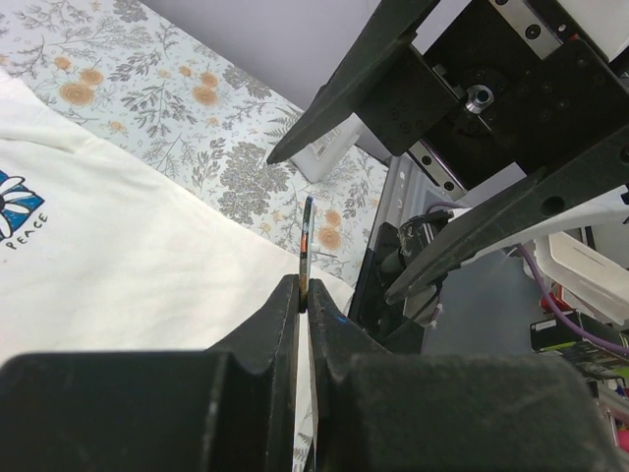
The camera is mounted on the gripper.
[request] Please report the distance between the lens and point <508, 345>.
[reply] around 676 mm
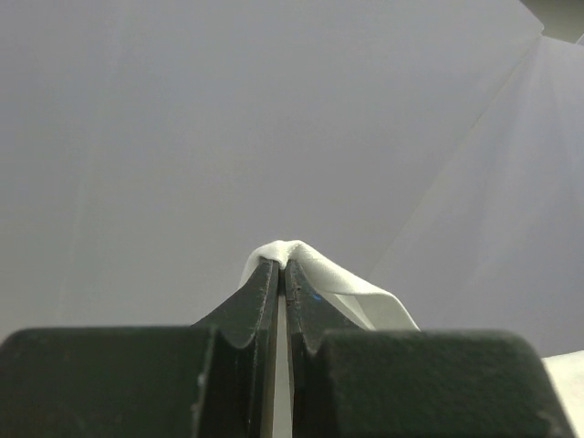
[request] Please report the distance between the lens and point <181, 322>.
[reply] around 846 mm
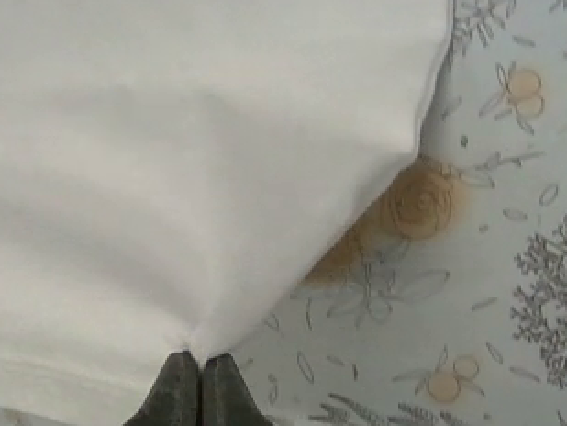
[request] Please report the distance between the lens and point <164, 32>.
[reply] around 325 mm
